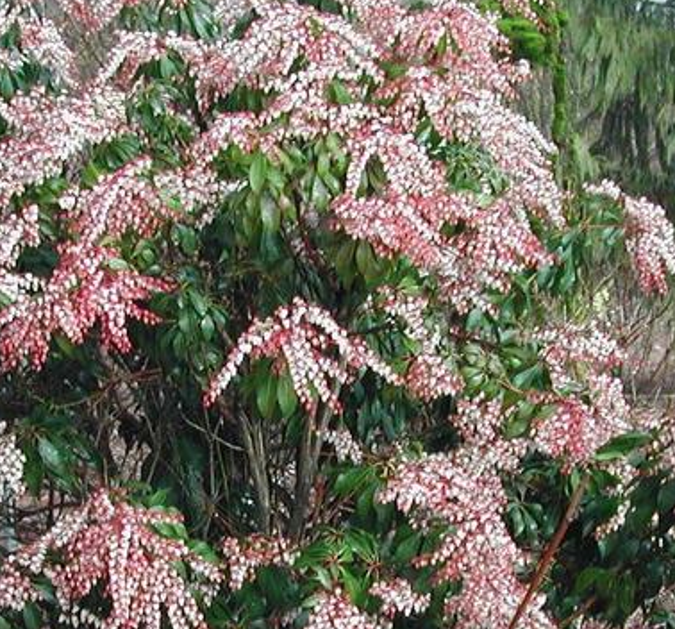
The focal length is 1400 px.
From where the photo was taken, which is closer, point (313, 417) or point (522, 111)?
point (313, 417)

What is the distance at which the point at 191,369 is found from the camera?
2851 millimetres

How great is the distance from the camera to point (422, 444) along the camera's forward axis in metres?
3.18

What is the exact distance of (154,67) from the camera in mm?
3141

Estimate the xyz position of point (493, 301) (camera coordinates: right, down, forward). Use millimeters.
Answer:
(333, -27, 3037)

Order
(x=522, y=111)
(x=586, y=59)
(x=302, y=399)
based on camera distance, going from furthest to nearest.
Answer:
1. (x=586, y=59)
2. (x=522, y=111)
3. (x=302, y=399)

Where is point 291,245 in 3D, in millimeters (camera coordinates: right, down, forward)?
(-91, -136, 2795)

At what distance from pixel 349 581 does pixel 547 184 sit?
3.12 ft

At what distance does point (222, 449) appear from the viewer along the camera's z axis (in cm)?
322

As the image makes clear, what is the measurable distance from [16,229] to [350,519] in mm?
998

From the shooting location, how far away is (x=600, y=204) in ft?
10.4

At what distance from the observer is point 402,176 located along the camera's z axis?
264cm

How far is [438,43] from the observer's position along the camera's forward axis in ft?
10.0

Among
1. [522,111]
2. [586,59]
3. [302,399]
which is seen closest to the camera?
[302,399]

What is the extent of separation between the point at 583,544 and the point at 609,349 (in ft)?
1.47

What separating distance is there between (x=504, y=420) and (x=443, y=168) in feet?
1.76

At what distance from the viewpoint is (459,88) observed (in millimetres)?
2905

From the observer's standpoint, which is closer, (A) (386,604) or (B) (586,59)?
(A) (386,604)

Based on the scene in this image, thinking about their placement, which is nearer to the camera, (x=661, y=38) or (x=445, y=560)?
(x=445, y=560)

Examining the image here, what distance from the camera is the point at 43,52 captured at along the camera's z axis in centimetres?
325

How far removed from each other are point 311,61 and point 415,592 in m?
1.07

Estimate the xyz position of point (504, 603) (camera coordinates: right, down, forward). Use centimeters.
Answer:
(32, 56, 270)

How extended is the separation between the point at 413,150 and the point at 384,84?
0.94 ft
